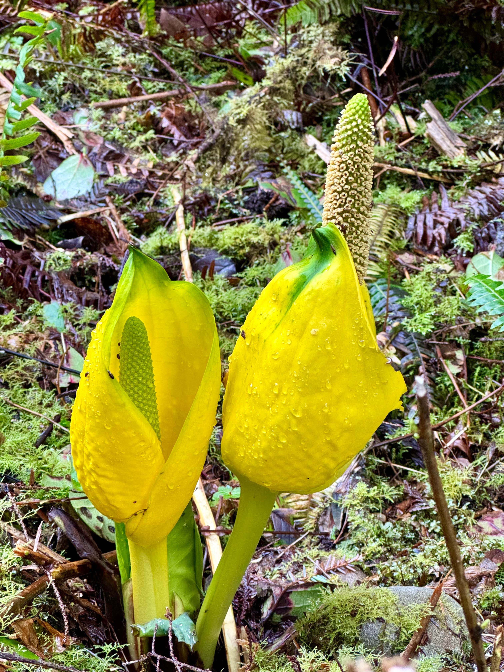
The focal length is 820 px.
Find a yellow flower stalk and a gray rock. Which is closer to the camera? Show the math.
Yellow flower stalk: at (305, 368), depth ~ 38.4 cm
Gray rock: at (437, 627), depth ~ 50.1 cm
Comparison: 38.4 < 50.1
Closer: yellow flower stalk
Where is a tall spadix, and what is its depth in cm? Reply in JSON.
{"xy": [351, 179], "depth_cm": 40.7}
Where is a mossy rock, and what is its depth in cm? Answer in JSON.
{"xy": [381, 621], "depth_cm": 50.1}
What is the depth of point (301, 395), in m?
0.386
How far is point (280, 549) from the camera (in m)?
0.596
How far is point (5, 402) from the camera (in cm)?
66.4
